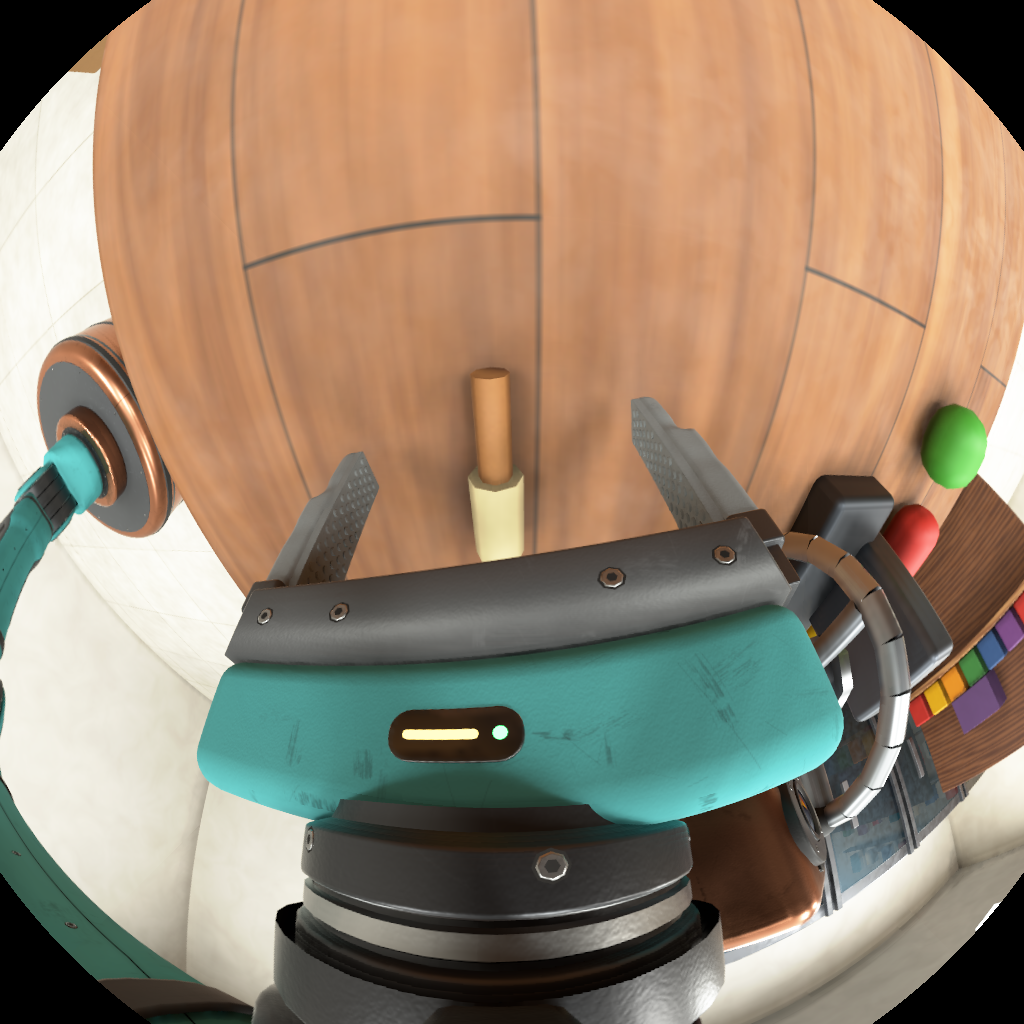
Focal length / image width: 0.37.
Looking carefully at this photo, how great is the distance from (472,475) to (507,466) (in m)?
0.020

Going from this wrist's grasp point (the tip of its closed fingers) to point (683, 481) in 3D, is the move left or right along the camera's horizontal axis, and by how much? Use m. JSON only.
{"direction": "right", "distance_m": 0.055}

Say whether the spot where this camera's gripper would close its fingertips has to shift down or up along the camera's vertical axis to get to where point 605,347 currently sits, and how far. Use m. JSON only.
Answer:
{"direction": "up", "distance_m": 0.043}

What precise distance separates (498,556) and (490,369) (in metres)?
0.093

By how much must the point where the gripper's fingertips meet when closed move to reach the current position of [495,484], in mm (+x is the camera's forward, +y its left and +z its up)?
(19, 1, -15)

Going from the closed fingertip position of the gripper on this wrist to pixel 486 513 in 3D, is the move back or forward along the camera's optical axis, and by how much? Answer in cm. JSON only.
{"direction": "forward", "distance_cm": 2.6}

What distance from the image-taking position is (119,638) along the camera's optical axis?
1.789 m

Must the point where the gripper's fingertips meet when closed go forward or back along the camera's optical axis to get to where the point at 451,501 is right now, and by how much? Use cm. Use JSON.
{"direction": "forward", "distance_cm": 5.1}

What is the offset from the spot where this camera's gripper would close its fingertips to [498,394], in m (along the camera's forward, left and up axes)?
(-0.007, -0.001, 0.018)

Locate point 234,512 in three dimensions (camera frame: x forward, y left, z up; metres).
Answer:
(0.201, 0.182, 0.000)

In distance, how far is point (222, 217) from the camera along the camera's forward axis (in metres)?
0.094

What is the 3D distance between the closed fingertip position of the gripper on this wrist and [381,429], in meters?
0.062

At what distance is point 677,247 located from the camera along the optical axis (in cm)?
11.8

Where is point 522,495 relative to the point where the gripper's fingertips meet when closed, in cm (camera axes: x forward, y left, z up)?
(3.1, -1.1, -2.0)

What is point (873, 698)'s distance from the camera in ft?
0.533

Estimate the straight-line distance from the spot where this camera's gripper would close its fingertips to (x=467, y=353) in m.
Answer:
0.042

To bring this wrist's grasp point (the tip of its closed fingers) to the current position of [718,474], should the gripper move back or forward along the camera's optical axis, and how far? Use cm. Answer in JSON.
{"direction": "back", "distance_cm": 5.7}

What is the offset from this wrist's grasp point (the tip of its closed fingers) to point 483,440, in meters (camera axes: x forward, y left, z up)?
(0.006, 0.006, 0.002)

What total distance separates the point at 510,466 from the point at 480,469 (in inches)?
0.53

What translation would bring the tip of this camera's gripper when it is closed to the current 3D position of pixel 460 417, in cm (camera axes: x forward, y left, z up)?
(2.0, 1.7, 1.6)
